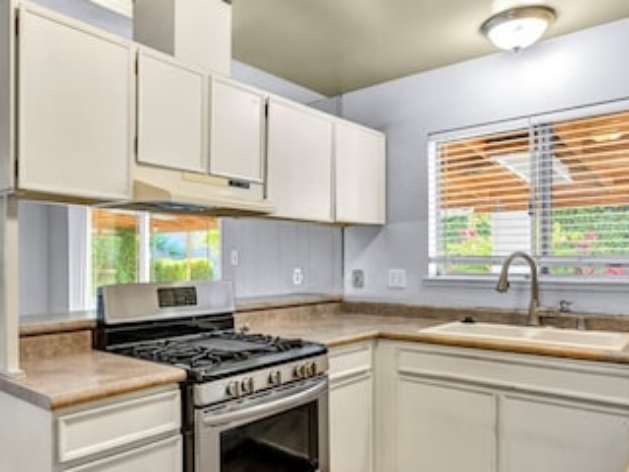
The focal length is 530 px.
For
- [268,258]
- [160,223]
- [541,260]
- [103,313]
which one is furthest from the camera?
[160,223]

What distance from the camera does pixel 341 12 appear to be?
8.56 ft

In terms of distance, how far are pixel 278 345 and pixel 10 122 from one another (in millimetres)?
1319

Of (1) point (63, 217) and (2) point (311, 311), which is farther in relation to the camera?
(1) point (63, 217)

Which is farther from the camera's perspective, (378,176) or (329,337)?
(378,176)

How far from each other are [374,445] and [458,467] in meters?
0.41

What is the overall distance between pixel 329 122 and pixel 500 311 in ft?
4.56

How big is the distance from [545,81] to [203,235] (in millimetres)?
3047

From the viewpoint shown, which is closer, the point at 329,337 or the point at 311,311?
the point at 329,337

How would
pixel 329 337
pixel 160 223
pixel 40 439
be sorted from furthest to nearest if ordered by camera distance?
pixel 160 223 → pixel 329 337 → pixel 40 439

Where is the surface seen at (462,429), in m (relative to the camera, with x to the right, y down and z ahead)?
(0.65, 0.89, 2.53)

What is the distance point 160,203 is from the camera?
2.07 metres

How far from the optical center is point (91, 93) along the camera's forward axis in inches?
69.4

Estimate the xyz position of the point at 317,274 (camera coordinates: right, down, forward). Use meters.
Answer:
(-0.01, 0.28, 3.86)

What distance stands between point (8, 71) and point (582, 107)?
2690mm

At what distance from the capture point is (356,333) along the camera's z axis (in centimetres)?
270

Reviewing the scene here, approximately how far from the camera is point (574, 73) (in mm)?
3013

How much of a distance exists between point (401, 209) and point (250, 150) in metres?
1.33

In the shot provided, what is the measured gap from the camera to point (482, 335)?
281 cm

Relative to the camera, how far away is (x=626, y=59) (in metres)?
2.89

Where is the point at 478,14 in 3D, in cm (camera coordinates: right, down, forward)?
(74, -103, 272)

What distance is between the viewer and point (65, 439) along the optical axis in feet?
4.50

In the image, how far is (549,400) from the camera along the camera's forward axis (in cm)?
234
